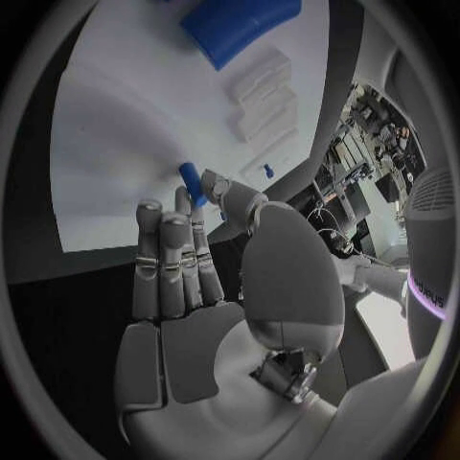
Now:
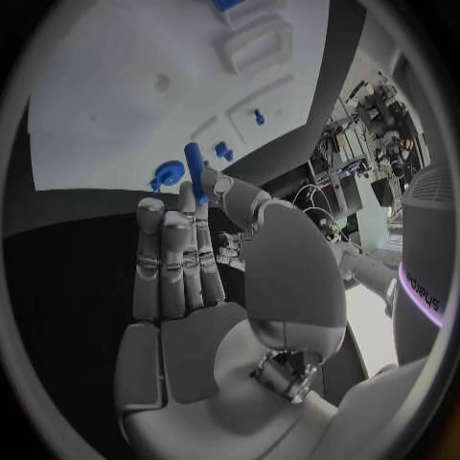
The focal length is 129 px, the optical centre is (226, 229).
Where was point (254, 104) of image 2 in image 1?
[263, 161]
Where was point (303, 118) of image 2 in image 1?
[306, 154]
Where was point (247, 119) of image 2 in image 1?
[258, 173]
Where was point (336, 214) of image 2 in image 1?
[346, 224]
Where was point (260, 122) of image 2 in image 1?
[270, 175]
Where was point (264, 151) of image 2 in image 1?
[273, 189]
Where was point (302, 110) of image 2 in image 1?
[305, 150]
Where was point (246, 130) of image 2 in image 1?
[257, 180]
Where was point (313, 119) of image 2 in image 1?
[315, 151]
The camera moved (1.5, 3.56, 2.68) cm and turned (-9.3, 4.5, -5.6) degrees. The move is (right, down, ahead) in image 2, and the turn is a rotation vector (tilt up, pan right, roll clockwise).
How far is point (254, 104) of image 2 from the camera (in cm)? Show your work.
Match in image 1: (263, 161)
Lens distortion: too large to triangulate
Depth ≈ 15.9 cm
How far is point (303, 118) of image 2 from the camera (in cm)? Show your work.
Match in image 1: (306, 154)
Lens distortion: too large to triangulate
Depth ≈ 22.2 cm
